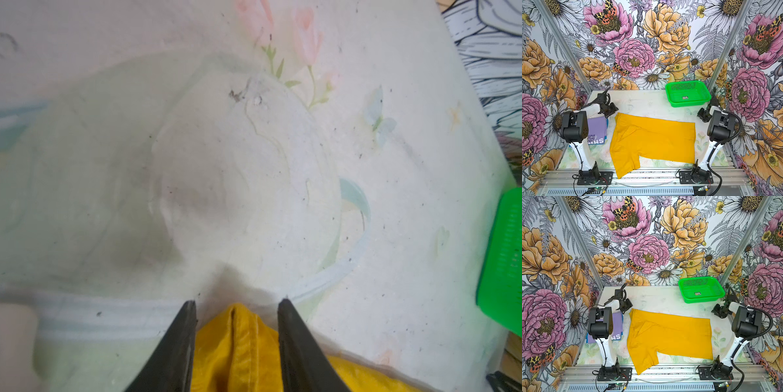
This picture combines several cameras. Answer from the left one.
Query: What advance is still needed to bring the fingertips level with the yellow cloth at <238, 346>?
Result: 1.0 cm more.
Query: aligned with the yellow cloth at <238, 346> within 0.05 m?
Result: Yes
